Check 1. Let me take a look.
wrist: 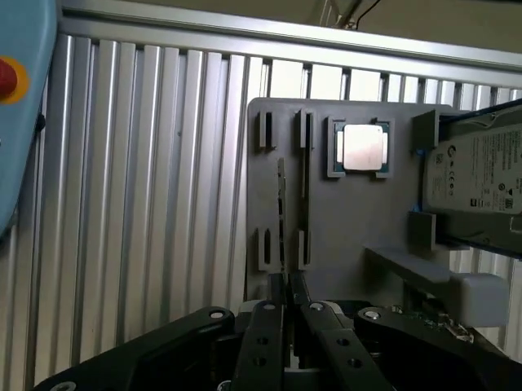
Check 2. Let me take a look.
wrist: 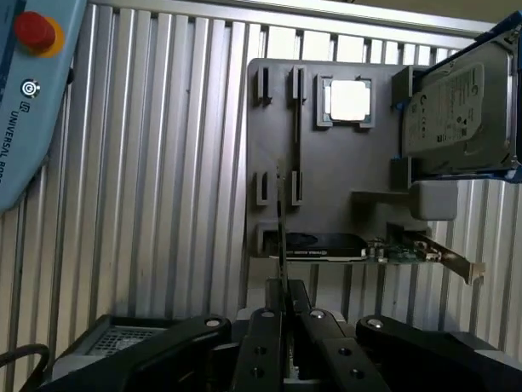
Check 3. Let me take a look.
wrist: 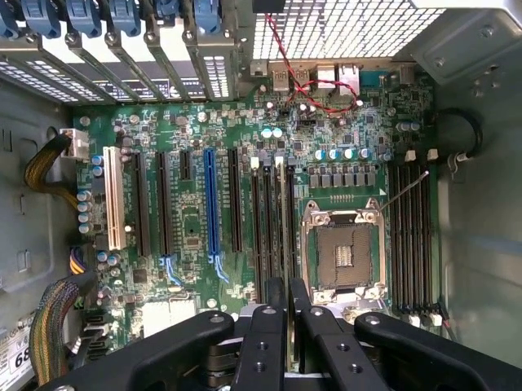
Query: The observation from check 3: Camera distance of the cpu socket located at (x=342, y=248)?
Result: It's about 29.2 centimeters away.
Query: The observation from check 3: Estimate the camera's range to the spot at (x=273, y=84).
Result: Approximately 27.0 centimeters.
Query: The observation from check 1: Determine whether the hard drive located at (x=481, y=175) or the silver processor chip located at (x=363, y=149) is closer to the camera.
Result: Looks like the hard drive.
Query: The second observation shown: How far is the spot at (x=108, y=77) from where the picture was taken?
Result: Depth: 35.9 centimeters.
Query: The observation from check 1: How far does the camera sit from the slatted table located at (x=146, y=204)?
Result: Roughly 30.6 centimeters from the viewpoint.
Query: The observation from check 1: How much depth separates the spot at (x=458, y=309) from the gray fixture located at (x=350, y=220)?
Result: I'd say 13.4 centimeters.
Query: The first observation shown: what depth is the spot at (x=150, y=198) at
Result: 30.7 centimeters or so.
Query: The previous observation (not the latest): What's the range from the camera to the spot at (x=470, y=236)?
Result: The camera is 40.3 centimeters from the spot at (x=470, y=236).
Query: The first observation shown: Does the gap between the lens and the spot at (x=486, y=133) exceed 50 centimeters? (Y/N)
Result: N
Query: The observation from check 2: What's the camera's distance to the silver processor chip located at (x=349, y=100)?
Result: The camera is 36.0 centimeters from the silver processor chip located at (x=349, y=100).
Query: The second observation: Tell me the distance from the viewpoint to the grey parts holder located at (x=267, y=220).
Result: Approximately 36.3 centimeters.
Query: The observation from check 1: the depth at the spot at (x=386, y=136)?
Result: The depth is 30.5 centimeters.
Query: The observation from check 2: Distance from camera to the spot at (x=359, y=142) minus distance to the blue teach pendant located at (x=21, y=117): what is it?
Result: Close to 6.4 centimeters.
